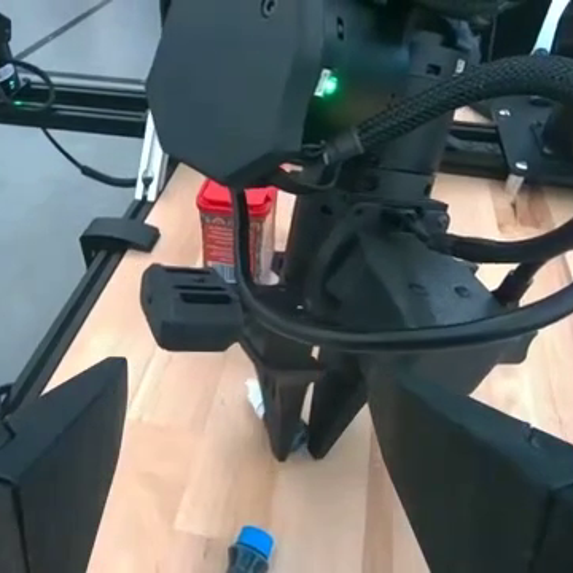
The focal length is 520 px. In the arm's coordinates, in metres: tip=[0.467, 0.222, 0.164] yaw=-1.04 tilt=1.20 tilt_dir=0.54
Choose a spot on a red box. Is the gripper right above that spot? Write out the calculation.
Red box: at (212, 198)
Going straight down, the gripper lands: below the image
Offset right in the image ≈ -0.013 m
Offset up in the image ≈ 0.209 m
Image right, in the arm's axes = (cos(yaw), sin(yaw)) = (cos(-1.04), sin(-1.04)) = (0.506, -0.862)
Image up, in the arm's axes = (-sin(yaw), cos(yaw)) = (0.862, 0.506)
Move = offset right × image right + offset up × image up = -0.013 × (0.506, -0.862) + 0.209 × (0.862, 0.506) = (0.174, 0.117) m
Goal = tip + move = (0.467, 0.222) + (0.174, 0.117) = (0.641, 0.339) m
Distance to move = √(0.174² + 0.117²) = 0.210 m
Lined up (within 0.02 m)? 0.210 ≥ 0.02, so no
